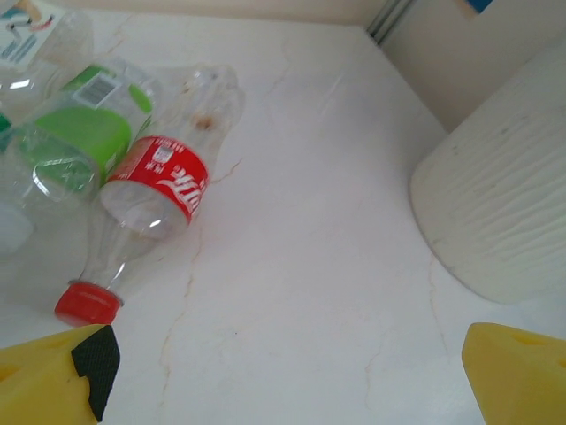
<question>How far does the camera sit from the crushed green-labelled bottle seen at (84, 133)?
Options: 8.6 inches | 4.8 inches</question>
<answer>8.6 inches</answer>
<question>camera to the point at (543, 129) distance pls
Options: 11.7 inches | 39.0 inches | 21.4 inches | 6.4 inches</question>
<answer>11.7 inches</answer>
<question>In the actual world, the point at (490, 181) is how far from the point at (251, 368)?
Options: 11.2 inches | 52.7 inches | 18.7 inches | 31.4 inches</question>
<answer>11.2 inches</answer>
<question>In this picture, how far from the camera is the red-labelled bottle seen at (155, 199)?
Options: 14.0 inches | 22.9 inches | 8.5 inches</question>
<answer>8.5 inches</answer>
